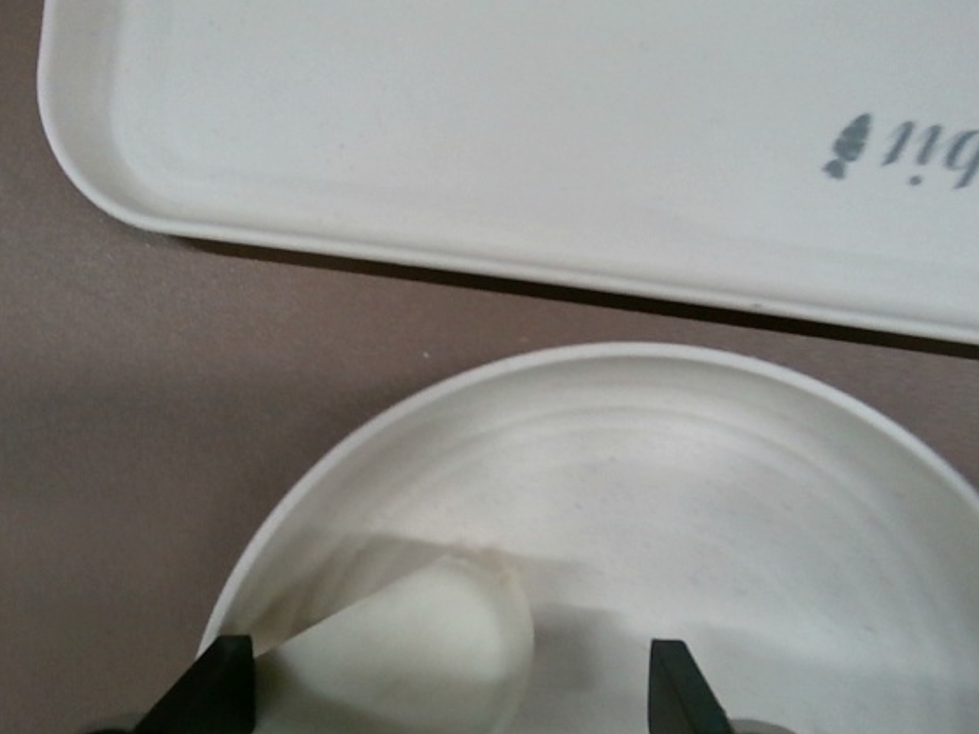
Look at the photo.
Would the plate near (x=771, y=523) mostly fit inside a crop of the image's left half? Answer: no
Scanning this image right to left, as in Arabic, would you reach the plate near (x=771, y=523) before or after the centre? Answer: before
